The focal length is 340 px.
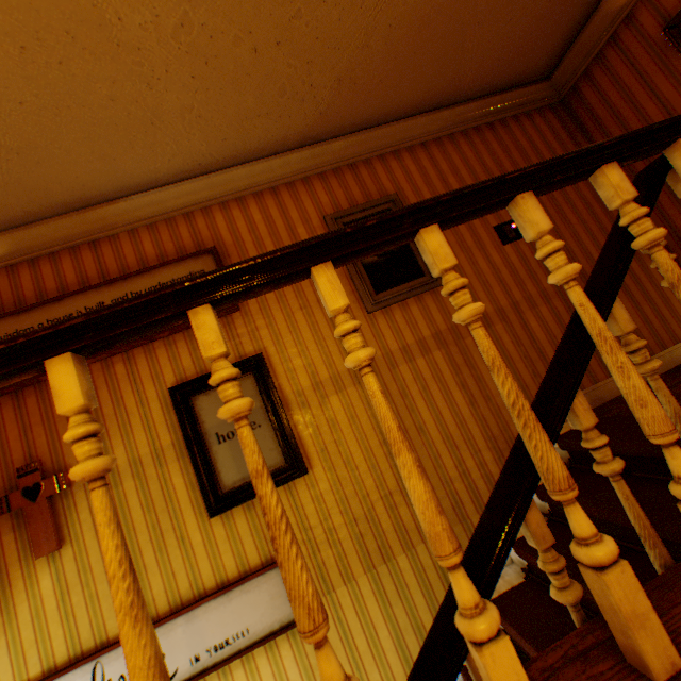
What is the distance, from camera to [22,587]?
226cm

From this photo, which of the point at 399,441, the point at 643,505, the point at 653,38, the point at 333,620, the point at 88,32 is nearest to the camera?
the point at 399,441

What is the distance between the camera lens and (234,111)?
260 centimetres

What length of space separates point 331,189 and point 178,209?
1.40 m

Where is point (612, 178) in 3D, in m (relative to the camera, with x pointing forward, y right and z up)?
(1.11, 0.88, 0.53)

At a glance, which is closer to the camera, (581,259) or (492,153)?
(581,259)

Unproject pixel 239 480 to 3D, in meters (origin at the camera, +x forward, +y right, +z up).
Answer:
(2.53, -0.75, -1.04)

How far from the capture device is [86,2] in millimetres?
1738

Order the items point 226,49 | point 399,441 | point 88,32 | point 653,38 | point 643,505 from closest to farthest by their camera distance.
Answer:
point 399,441 < point 643,505 < point 88,32 < point 226,49 < point 653,38

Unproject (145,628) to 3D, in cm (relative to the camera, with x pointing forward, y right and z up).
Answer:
(71, -41, -60)

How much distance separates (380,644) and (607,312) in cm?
257

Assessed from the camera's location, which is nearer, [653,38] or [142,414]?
[142,414]

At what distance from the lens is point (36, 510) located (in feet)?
7.70

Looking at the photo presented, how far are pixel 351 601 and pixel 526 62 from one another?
501 cm

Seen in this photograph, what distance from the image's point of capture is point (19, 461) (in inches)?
96.3

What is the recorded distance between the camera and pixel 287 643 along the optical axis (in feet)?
7.61

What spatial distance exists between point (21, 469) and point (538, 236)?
3.39 metres

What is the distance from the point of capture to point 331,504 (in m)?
2.56

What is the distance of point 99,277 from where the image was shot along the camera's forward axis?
9.30 feet

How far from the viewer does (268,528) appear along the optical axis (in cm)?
77

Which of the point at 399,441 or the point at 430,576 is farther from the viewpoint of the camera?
the point at 430,576

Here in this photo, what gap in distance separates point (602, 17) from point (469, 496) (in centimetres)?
440

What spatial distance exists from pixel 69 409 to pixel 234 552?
2.13m
